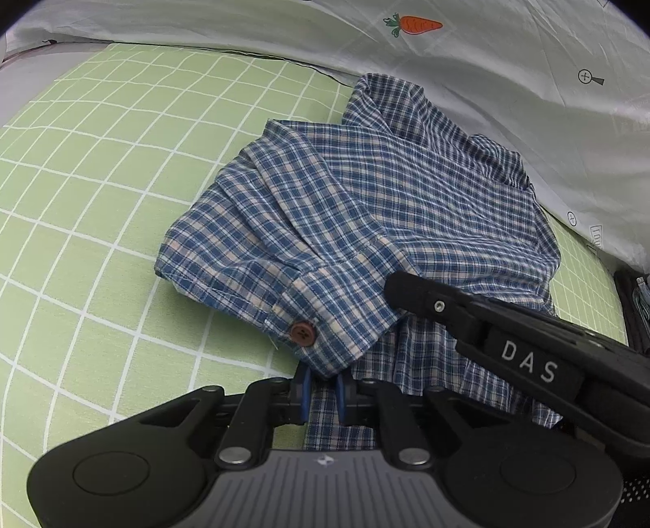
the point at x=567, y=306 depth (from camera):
31.5 centimetres.
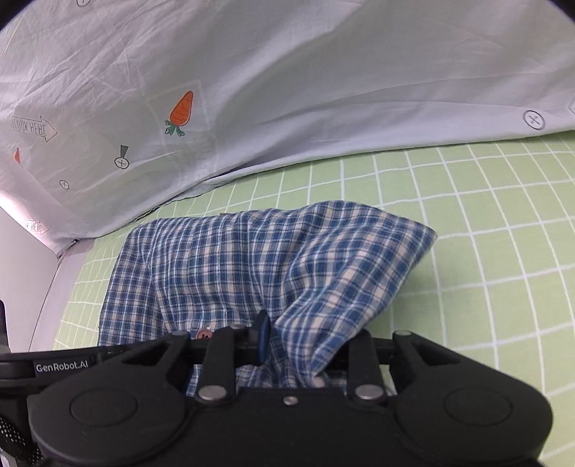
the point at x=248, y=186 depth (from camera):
32.6 centimetres.
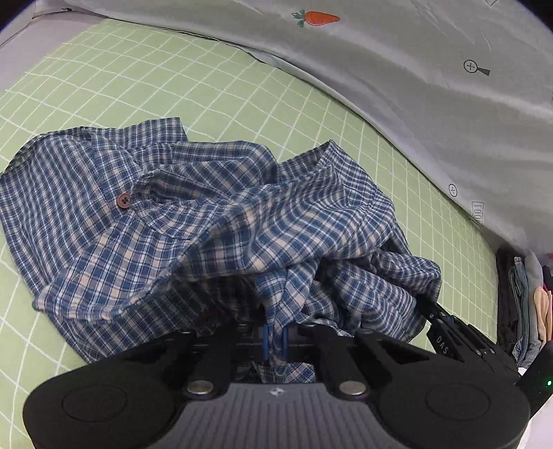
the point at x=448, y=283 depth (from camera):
36.4 centimetres.
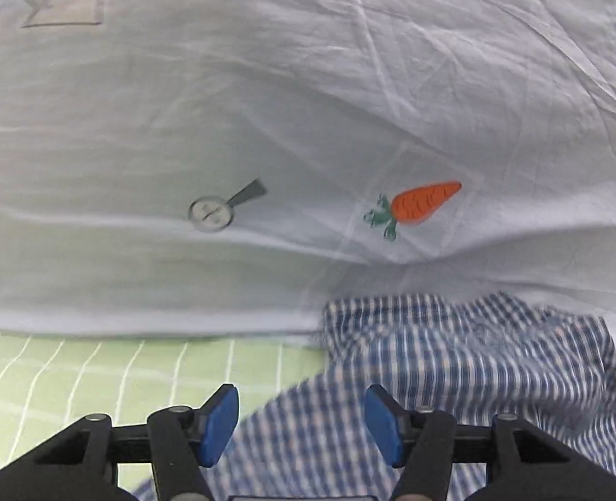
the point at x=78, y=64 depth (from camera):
16.0 centimetres.
